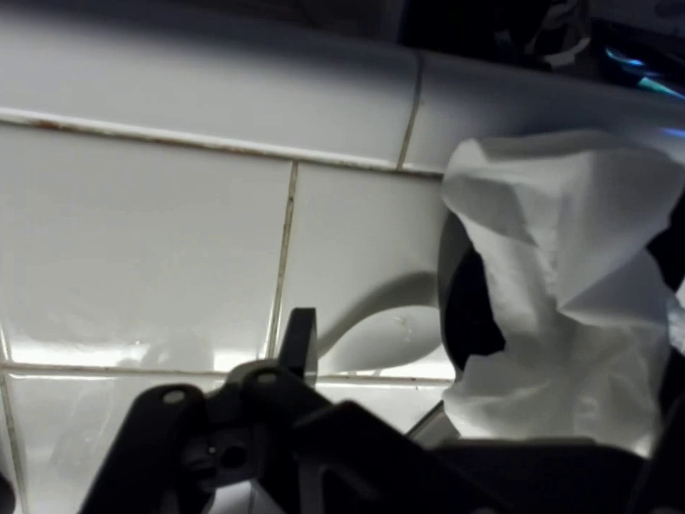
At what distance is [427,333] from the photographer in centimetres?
24.4

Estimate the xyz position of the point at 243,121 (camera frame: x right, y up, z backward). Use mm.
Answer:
(-34, 48, -185)

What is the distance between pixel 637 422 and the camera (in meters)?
0.133

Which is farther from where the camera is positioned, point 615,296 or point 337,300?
point 337,300

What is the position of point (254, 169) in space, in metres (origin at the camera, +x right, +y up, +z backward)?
(-0.032, 0.032, -0.195)

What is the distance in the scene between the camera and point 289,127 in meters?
0.188

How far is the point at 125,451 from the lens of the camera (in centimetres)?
9.4

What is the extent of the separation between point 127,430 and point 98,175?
0.118m

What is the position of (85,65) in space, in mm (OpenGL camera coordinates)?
(-81, 61, -169)

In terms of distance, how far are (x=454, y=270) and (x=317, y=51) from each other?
0.091 m

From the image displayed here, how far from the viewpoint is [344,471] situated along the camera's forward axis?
0.275ft

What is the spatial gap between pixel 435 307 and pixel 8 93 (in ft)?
0.588

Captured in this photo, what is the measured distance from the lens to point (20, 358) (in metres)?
0.222

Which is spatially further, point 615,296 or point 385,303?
point 385,303

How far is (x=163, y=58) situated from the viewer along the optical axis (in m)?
0.171

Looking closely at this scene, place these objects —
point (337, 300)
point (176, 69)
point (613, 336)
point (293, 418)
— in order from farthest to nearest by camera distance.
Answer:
point (337, 300) > point (176, 69) > point (613, 336) > point (293, 418)

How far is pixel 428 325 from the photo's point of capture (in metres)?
0.241

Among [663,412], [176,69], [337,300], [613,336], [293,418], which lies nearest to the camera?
[293,418]

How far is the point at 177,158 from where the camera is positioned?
18.9 centimetres

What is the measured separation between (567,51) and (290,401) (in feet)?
1.005

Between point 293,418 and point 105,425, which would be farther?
point 105,425

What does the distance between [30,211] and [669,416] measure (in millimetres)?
203

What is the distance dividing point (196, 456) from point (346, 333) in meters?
0.138
